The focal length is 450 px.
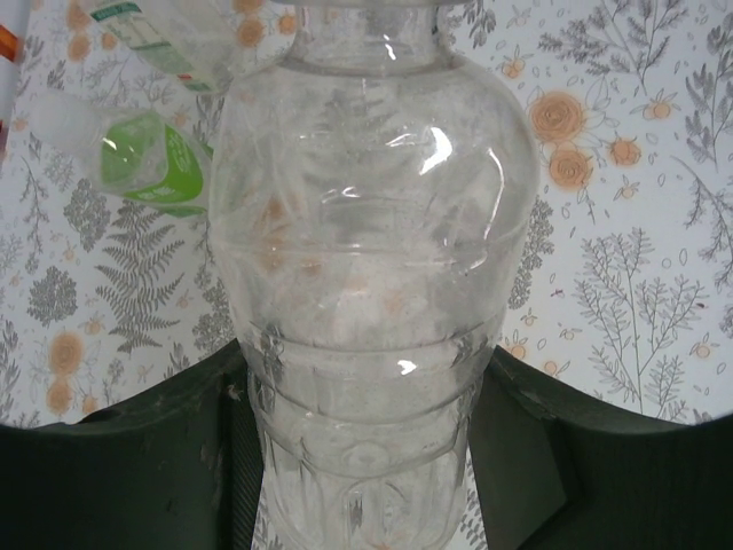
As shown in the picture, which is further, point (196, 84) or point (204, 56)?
point (196, 84)

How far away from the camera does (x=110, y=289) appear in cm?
42.6

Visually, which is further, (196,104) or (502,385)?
(196,104)

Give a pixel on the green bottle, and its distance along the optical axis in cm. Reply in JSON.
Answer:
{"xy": [151, 170], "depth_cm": 30.0}

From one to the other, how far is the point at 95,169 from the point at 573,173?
33.1cm

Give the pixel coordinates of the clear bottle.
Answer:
(367,265)

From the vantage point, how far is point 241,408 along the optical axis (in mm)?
109

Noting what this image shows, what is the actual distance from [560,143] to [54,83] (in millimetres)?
509

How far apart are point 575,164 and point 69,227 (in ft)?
1.539

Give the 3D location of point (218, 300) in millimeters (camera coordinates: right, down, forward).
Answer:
(-127, 22, 395)

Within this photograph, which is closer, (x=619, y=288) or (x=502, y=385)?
(x=502, y=385)

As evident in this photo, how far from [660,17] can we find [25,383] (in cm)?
63.8

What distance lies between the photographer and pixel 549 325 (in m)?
0.323

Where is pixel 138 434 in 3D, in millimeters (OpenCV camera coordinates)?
(-32, 23, 63)

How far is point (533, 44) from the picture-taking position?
348 mm

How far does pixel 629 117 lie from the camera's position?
0.324 meters

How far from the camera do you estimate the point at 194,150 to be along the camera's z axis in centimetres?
33.7

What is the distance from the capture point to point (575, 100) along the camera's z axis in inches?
13.20

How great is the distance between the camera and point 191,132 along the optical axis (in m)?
0.422

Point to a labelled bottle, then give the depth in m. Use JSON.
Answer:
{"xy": [155, 30], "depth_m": 0.327}
